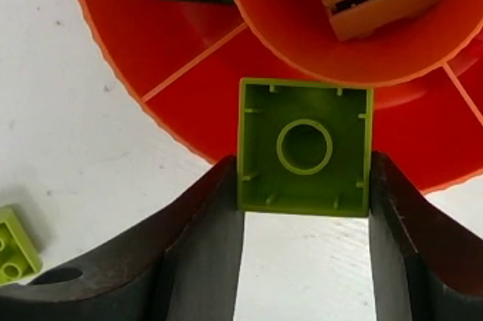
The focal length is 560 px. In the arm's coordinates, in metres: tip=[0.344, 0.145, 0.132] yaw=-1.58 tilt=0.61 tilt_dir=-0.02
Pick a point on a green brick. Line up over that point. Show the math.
Green brick: at (303, 131)
Going straight down, the gripper lands at: (307, 166)
Error right in the image ≈ 0.000 m
Error up in the image ≈ 0.013 m
Image right, in the arm's axes = (cos(yaw), sin(yaw)) = (cos(-1.58), sin(-1.58)) = (-0.009, -1.000)
Image up, in the arm's axes = (-sin(yaw), cos(yaw)) = (1.000, -0.009)
Move = error right * image right + error up * image up = 0.000 * (-0.009, -1.000) + 0.013 * (1.000, -0.009) = (0.013, 0.000) m
Target = tip + move = (0.344, 0.145) + (0.013, 0.000) = (0.357, 0.145) m
Length of the move = sqrt(0.013^2 + 0.000^2) = 0.013 m
Lined up before the move (within 0.02 m)? 0.013 < 0.02, so yes
